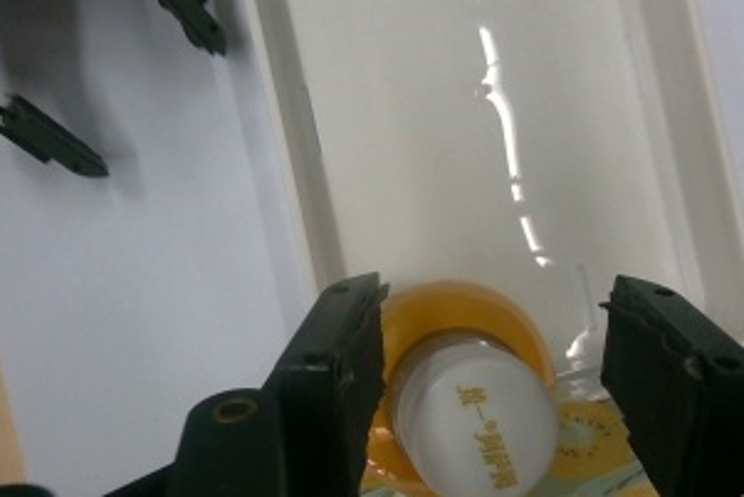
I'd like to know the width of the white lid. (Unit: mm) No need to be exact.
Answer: 39
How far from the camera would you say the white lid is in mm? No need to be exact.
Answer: 122
